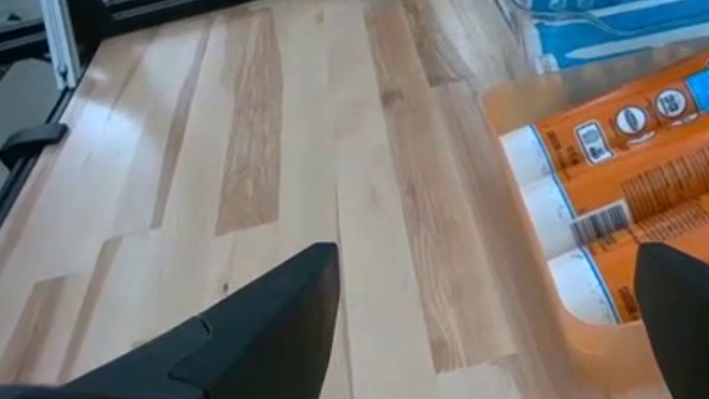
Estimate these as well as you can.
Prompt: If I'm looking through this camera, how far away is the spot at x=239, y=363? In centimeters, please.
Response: 6.8cm

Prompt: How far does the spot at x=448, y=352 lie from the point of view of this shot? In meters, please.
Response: 0.315m

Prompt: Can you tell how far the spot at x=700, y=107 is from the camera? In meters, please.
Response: 0.292m

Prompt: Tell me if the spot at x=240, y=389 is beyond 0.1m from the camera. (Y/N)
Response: N

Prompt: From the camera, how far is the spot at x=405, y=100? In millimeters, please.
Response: 494mm

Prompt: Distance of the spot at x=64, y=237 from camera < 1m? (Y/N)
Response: Y

